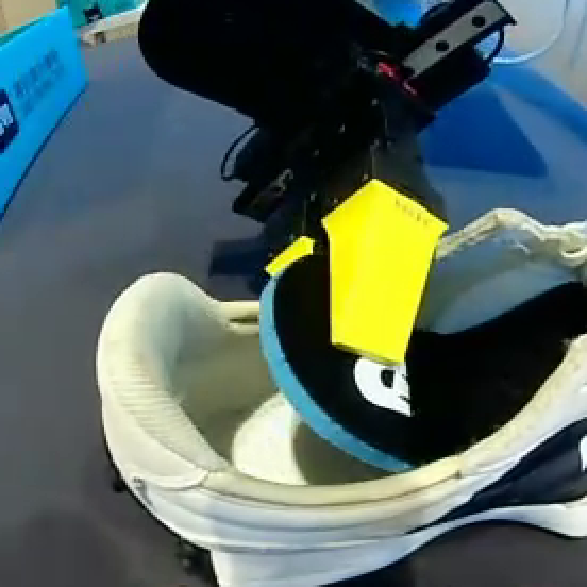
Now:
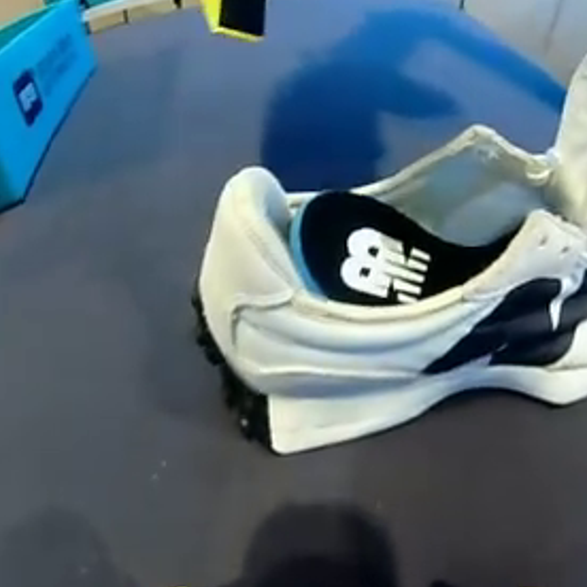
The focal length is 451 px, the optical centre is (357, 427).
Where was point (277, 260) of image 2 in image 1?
[173, 439]
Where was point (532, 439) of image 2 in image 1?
[540, 579]
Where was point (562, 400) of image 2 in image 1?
[581, 533]
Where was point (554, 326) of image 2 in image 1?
[583, 465]
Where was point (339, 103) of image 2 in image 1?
hidden
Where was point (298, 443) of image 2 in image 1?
out of view
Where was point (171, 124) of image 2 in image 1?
[151, 154]
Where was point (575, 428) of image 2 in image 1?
out of view
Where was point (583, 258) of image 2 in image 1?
out of view
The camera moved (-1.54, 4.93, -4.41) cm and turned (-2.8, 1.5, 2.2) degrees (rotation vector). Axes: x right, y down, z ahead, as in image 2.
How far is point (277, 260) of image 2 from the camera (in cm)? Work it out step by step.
In image 1: (173, 439)
Lens distortion: too large to triangulate
Estimated depth ≈ 12.9 cm
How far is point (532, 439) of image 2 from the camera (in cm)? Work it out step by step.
In image 1: (540, 579)
Lens distortion: too large to triangulate
Estimated depth ≈ 22.9 cm
